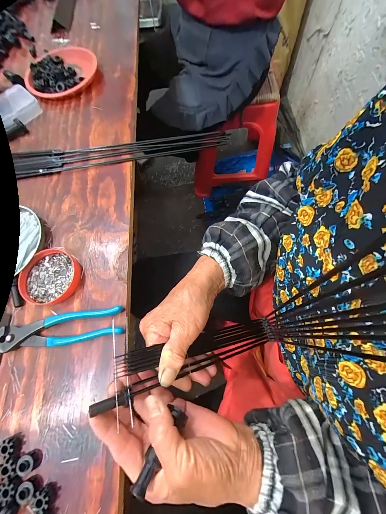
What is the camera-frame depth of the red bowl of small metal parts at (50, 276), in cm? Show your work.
Edge pixels: (17, 277), (82, 277)
Actual span across the line of sight ≈ 9.3 cm
Apparent span = 82 - 17 = 65 px
Focal length ≈ 210 px
Depth = focal length · actual span / apparent span = 210 · 9.3 / 65 = 30.0 cm
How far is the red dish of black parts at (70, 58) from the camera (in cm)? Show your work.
Edge pixels: (25, 85), (97, 61)
Actual span across the line of sight ≈ 16.5 cm
Apparent span = √((97 - 25)² + (85 - 61)²) = 76 px
Depth = focal length · actual span / apparent span = 210 · 16.5 / 76 = 45.6 cm
